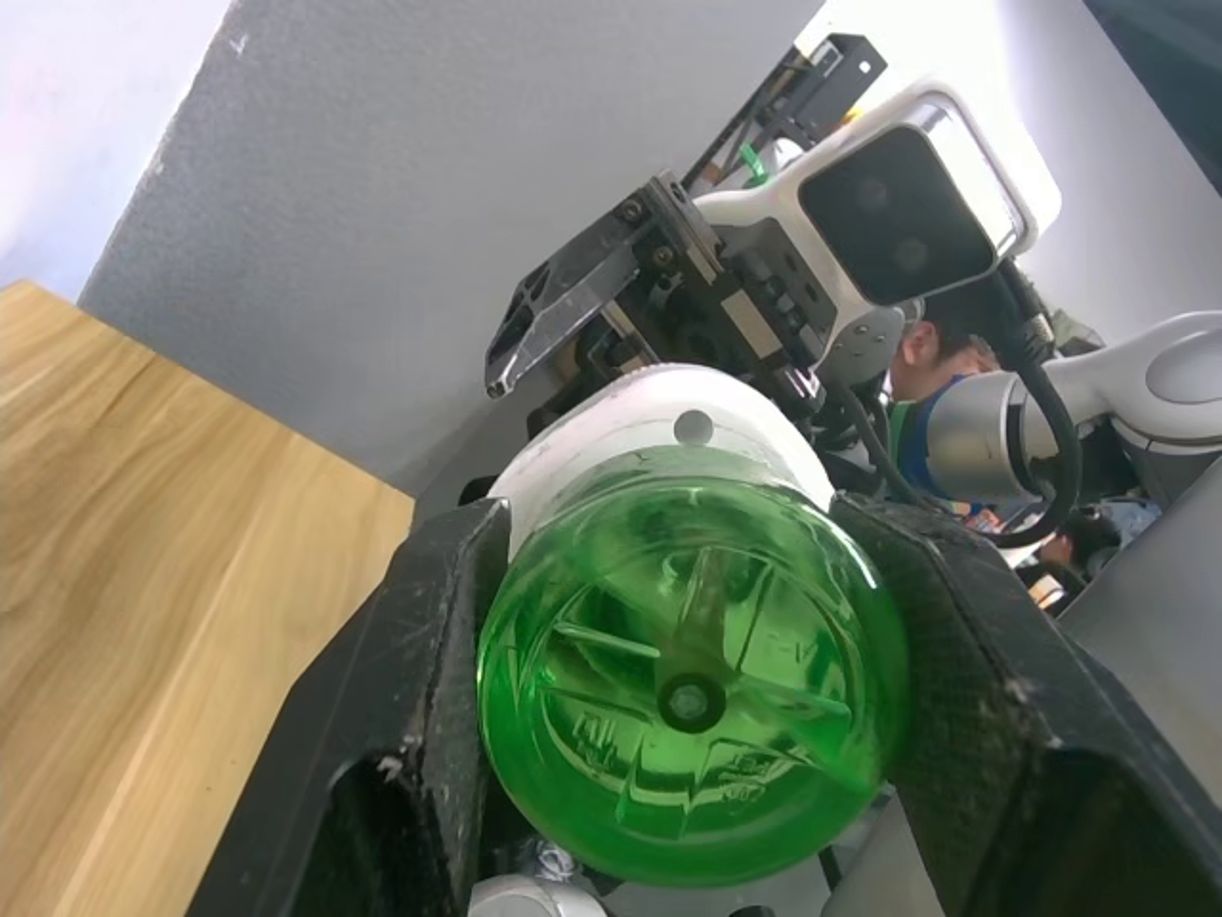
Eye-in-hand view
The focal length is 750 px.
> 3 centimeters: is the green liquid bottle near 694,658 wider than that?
Yes
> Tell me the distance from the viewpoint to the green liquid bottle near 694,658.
About 7.8 centimeters
